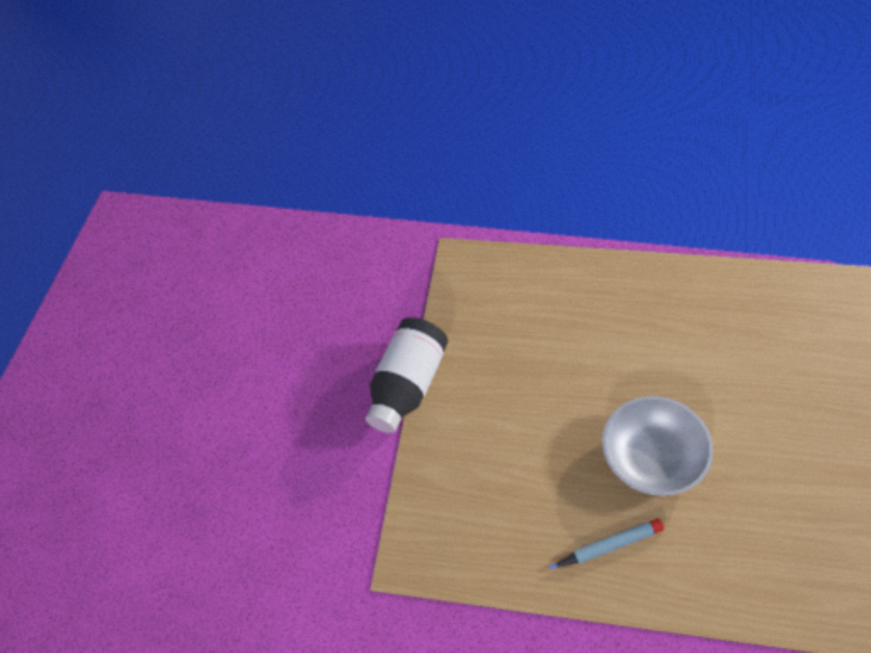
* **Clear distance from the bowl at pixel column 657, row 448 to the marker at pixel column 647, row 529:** 2 centimetres
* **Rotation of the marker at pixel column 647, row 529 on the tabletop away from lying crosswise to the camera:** 20°
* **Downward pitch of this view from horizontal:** 57°
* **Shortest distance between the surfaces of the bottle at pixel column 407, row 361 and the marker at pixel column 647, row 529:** 19 centimetres
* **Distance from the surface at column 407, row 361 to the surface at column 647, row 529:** 26 centimetres
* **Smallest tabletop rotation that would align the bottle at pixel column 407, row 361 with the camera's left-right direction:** 68°
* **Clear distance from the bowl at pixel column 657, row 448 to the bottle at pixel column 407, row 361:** 17 centimetres
